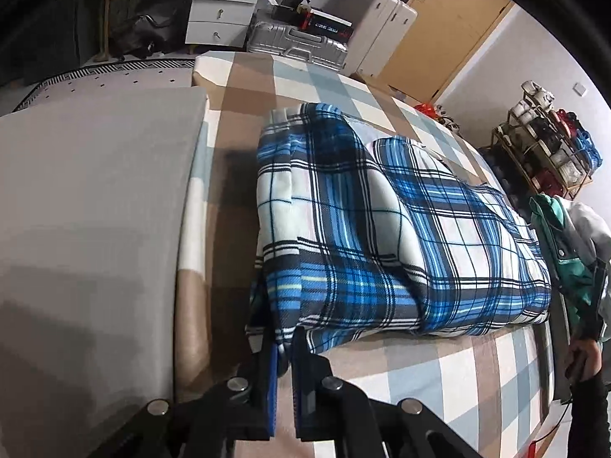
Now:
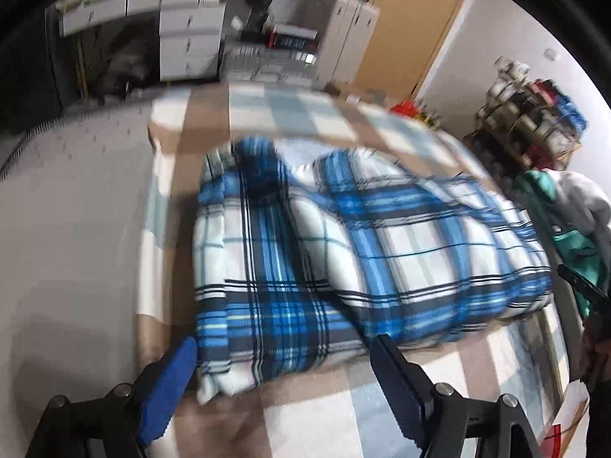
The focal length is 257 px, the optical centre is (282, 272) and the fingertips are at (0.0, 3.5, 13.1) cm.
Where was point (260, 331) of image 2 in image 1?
[334, 296]
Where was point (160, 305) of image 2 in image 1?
[204, 263]
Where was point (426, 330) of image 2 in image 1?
[463, 319]
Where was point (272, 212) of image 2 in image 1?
[340, 180]
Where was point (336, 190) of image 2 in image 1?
[395, 172]
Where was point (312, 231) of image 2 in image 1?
[388, 203]
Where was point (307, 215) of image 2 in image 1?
[382, 186]
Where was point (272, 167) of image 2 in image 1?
[347, 134]
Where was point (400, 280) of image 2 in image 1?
[451, 265]
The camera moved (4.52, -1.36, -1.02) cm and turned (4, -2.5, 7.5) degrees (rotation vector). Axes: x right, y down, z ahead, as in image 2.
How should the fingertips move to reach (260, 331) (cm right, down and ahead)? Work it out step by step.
Match in image 1: (334, 296)
Lens distortion: small
Without the rotation = (334, 296) rotated by (-4, 2.5, -7.5) degrees = (350, 307)
Shift in x = 350 - 260 = 90 px
Pixels from centre = 350 - 282 = 68 px
Depth = (focal length * move right - pixels from centre * move ahead) / shift = (257 * 4.52 - 68 * (-1.02)) / 90 = (1161.64 - (-69.36)) / 90 = 1231 / 90 = 13.7 cm
Right of the camera = (x - centre x) * depth / focal length = (260 - 282) * 13.7 / 257 = -1.2 cm
Down from the camera = (y - centre y) * depth / focal length = (331 - 272) * 13.7 / 257 = 3.1 cm
Offset = (right, down, depth) - fingertips = (-1.2, 3.1, 13.7) - (0.0, 3.5, 13.1) = (-1.2, -0.4, 0.6) cm
Between the fingers? maybe
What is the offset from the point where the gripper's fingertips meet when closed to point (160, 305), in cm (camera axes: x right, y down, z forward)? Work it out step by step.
Match in image 1: (204, 263)
Lens distortion: too large to triangulate
Estimated depth ~ 16.7 cm
Right of the camera ~ -8.6 cm
Down from the camera ~ 2.4 cm
Offset = (right, down, depth) - fingertips = (-8.6, 2.4, 16.7) - (0.0, 3.5, 13.1) = (-8.6, -1.1, 3.6) cm
Between the fingers? no
